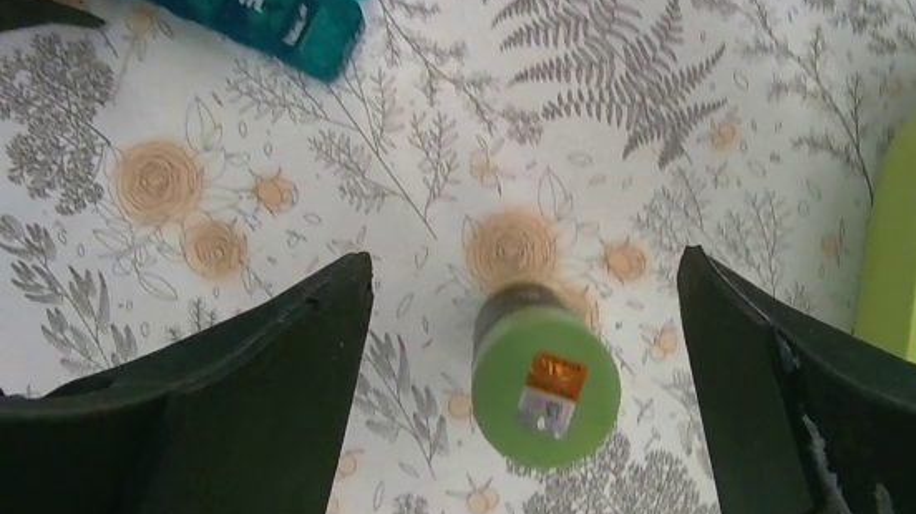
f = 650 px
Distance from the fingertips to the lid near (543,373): 8 cm.
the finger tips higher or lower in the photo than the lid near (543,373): Higher.
